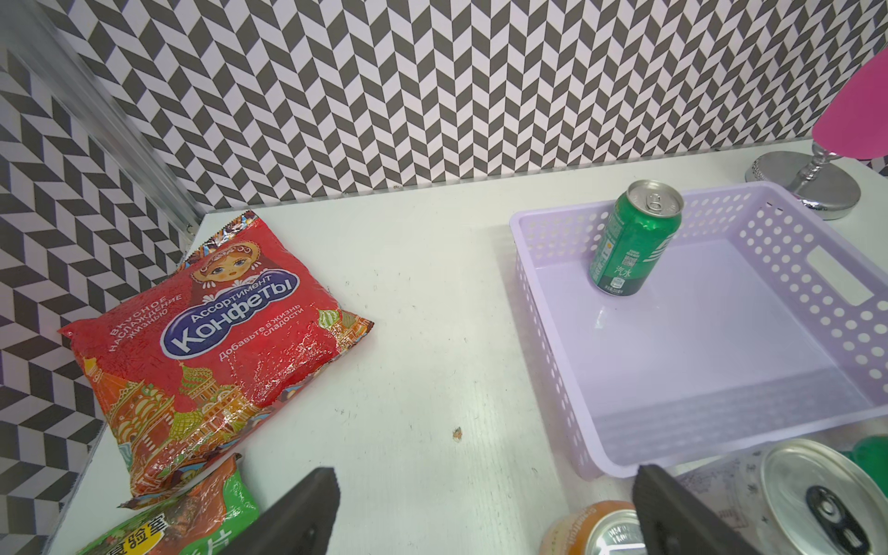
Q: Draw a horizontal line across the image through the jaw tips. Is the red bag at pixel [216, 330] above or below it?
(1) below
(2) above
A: 2
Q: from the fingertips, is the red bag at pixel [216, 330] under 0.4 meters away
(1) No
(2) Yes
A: 2
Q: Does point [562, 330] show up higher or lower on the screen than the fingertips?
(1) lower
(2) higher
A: 2
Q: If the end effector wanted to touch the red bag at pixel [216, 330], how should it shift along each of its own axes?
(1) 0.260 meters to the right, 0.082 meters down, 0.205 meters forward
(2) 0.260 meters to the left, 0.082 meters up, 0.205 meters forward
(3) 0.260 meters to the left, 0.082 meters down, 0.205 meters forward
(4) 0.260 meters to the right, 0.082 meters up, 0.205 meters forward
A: 3
